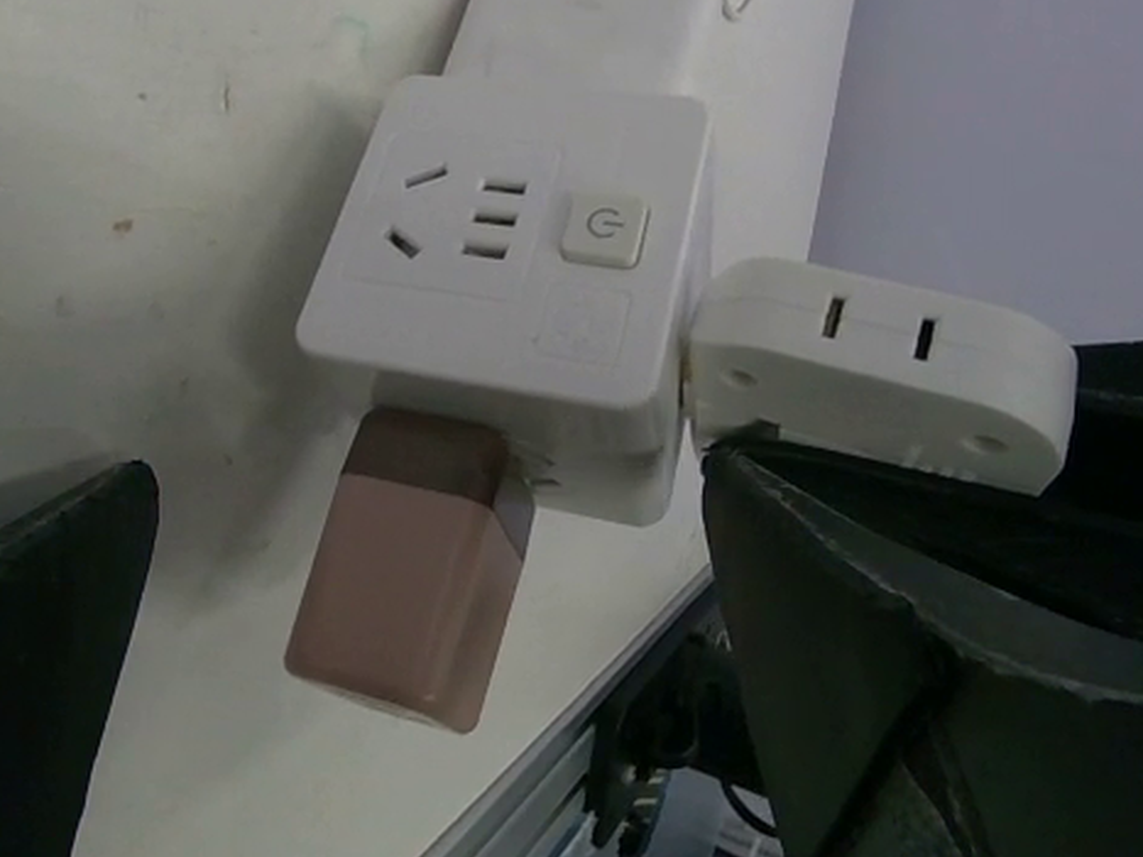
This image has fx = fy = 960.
The brown plug seen at (x=412, y=579) is how far from the camera?
(A) 8 in (B) 6 in
(B) 6 in
The flat white plug seen at (x=884, y=363) is how far from the camera?
(A) 5 in (B) 3 in (C) 9 in (D) 14 in
(A) 5 in
The socket is how far from the camera?
(A) 21 in (B) 39 in (C) 11 in (D) 6 in
(D) 6 in
